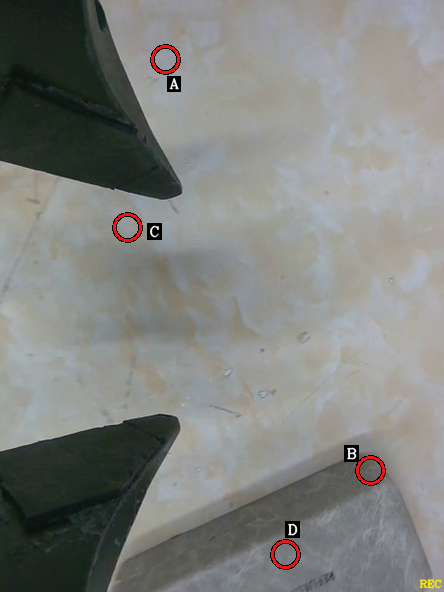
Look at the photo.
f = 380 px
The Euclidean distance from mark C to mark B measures 0.185 metres.
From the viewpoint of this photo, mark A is 0.201 metres away.
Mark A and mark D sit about 0.262 metres from each other.
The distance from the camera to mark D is 0.180 metres.
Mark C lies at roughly 0.201 metres from the camera.
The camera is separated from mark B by 0.198 metres.
